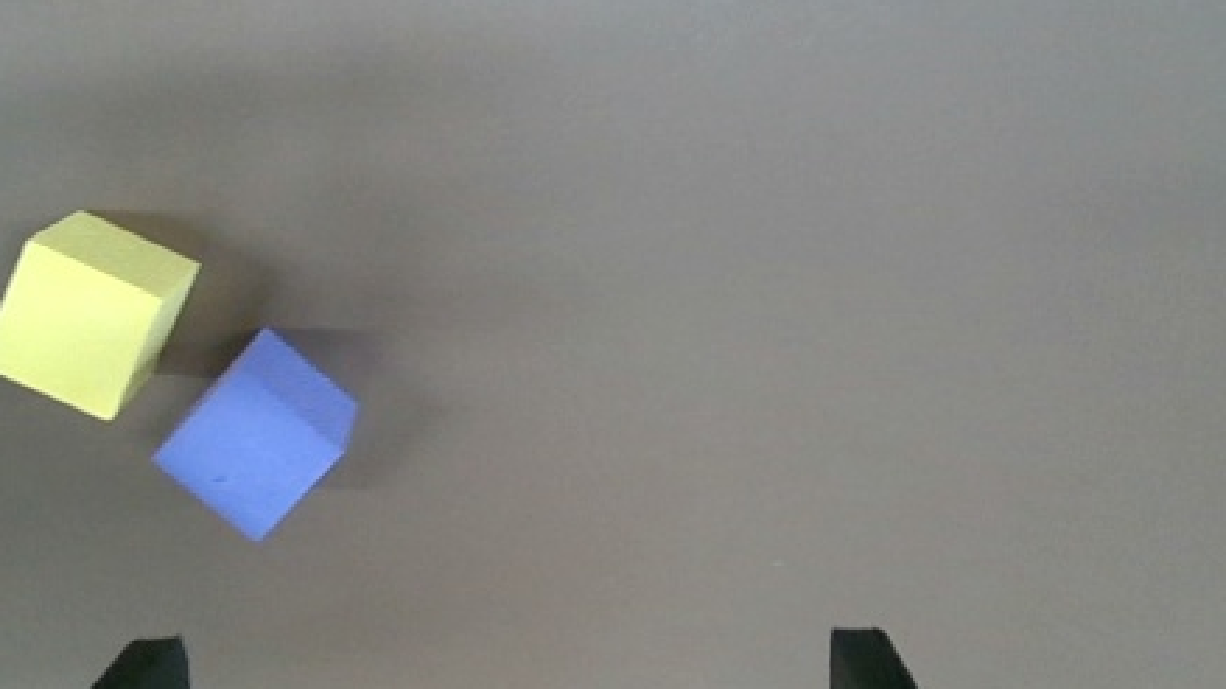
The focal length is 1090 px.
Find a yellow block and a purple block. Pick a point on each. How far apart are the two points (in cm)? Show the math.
Yellow block: at (93, 295), depth ≈ 45.3 cm
Purple block: at (261, 435), depth ≈ 47.5 cm
Gap across the image ≈ 8.9 cm
Depth gap = 47.5 - 45.3 = 2.2 cm
Straight-line distance = √(gap across the image² + depth gap²) = √(8.9² + 2.2²) = 9.2 cm
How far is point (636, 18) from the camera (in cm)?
50.2
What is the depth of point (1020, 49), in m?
0.519
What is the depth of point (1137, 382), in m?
0.567
